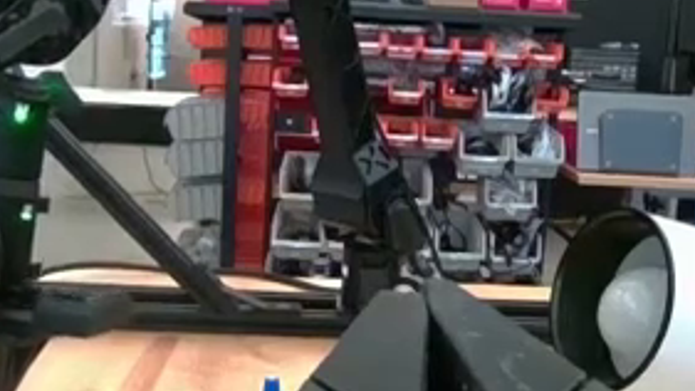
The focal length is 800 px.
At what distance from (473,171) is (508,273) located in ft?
1.029

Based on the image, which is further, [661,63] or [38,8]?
[661,63]

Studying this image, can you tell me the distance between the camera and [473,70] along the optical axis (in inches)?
89.22

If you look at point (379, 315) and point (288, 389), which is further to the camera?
point (288, 389)

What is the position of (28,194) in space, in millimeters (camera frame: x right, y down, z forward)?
(-186, -1, 466)

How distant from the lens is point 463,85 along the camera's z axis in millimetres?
2287

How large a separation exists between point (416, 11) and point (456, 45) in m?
0.153

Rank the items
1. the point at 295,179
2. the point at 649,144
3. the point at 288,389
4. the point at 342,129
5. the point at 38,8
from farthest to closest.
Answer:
the point at 295,179, the point at 649,144, the point at 342,129, the point at 288,389, the point at 38,8

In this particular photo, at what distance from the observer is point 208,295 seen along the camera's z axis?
2.438 feet

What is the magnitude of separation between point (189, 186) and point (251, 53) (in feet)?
1.799

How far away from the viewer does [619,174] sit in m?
2.254

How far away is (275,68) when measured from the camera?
8.225 ft

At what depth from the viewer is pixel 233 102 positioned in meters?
2.582

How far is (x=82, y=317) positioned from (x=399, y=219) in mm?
344

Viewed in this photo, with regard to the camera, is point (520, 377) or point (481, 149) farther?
point (481, 149)

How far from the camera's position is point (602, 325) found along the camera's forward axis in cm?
49.0

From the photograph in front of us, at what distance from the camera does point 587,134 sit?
2.313 meters

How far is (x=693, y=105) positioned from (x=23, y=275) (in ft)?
7.136

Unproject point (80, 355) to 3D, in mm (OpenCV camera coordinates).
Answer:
(-225, 134, 676)

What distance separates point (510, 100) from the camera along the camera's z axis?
2.288 meters

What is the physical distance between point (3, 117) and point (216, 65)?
2.242m

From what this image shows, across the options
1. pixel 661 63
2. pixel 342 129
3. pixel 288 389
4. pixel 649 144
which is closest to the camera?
pixel 288 389

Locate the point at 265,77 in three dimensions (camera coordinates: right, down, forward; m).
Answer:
(-0.258, -0.371, 2.518)
